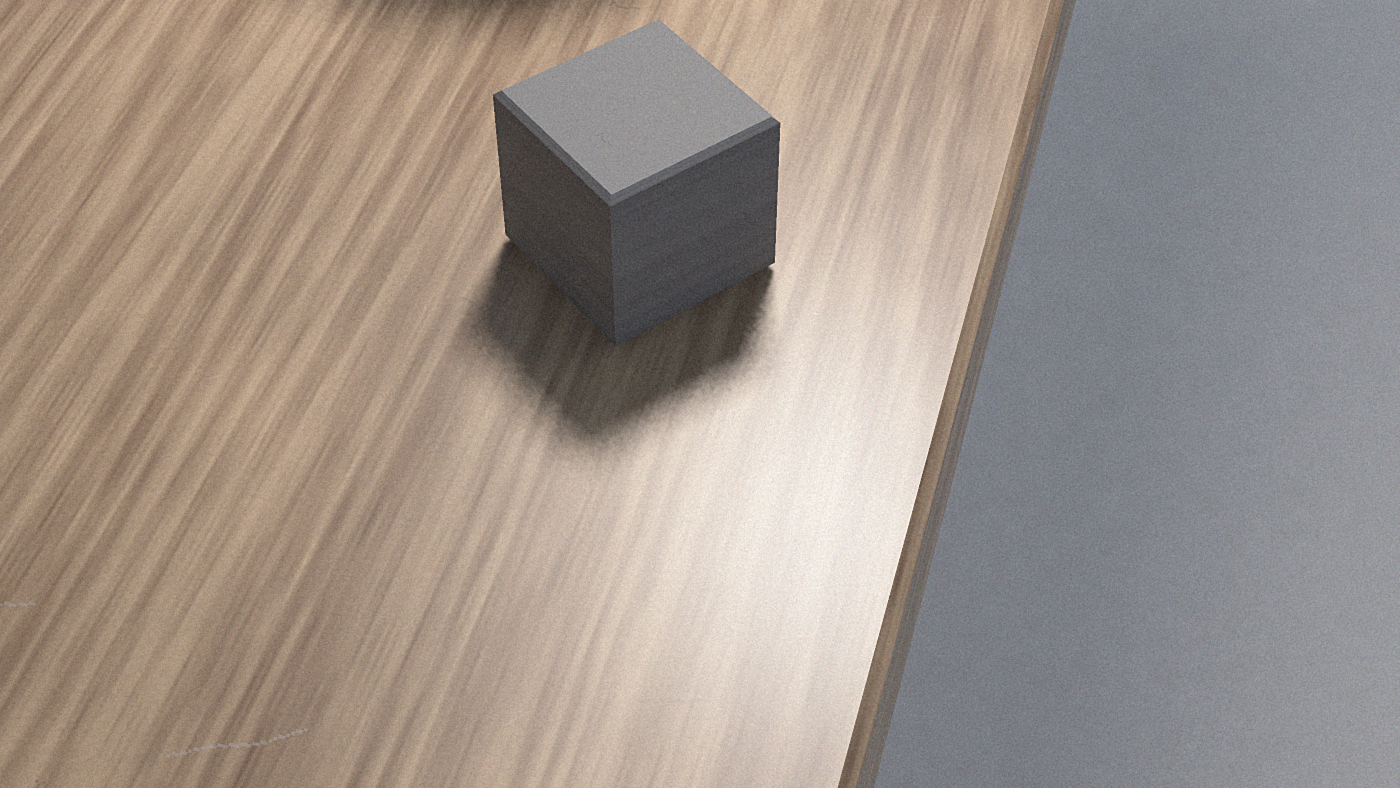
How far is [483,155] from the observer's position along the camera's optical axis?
1.030 ft

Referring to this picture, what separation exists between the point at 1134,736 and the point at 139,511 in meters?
0.94

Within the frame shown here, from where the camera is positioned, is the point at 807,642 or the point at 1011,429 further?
the point at 1011,429

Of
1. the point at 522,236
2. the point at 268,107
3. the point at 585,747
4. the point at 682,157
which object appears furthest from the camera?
the point at 268,107

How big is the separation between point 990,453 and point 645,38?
1.01 metres

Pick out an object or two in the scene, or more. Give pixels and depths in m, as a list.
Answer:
- cube (638, 179): 0.270 m

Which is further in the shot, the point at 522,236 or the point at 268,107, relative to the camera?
the point at 268,107

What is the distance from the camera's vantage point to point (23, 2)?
339 mm

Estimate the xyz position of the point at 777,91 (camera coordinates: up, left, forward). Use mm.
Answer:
(46, -12, 324)

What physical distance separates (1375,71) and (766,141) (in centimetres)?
134.6

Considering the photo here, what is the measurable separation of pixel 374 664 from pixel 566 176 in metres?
0.07

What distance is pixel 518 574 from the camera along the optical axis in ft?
0.86

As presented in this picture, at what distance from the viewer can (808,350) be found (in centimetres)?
28.7

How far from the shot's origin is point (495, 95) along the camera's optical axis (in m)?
0.28

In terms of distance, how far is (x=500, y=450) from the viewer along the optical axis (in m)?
0.28

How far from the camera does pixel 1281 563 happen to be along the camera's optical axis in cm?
122.0

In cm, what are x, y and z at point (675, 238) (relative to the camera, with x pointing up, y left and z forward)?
(2.1, 0.3, 28.0)

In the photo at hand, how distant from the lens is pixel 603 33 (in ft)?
1.09
